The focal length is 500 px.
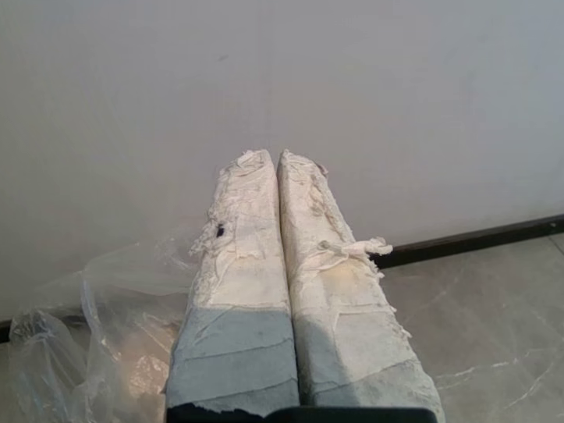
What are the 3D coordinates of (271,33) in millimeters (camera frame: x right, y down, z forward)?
(-14, -209, 593)

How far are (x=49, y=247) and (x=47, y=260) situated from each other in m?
0.029

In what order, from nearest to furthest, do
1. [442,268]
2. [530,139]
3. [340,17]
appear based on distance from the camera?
[340,17], [530,139], [442,268]

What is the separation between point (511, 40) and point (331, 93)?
252mm

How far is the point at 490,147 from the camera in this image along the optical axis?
0.840 metres

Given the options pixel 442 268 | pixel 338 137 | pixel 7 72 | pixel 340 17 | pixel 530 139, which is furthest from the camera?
pixel 442 268

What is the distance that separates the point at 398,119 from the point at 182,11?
0.350 meters

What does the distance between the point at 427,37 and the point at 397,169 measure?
0.723 feet

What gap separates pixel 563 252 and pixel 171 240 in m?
0.746

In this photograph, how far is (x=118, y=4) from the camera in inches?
20.34

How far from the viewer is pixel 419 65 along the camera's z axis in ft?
2.256

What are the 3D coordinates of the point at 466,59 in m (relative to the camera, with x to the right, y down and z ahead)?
(0.245, -0.204, 0.704)

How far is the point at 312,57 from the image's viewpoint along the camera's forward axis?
632 millimetres

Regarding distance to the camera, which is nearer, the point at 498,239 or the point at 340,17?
the point at 340,17

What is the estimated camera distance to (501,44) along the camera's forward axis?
70.3 cm

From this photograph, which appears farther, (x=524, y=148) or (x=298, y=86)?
(x=524, y=148)

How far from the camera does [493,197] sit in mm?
938

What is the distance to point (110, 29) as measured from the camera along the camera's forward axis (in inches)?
20.90

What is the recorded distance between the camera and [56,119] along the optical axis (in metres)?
0.585

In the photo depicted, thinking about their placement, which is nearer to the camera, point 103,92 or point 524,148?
point 103,92

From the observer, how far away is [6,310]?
0.791 meters

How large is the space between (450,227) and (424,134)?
25.5cm

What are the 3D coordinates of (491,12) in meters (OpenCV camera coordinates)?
(0.264, -0.252, 0.664)
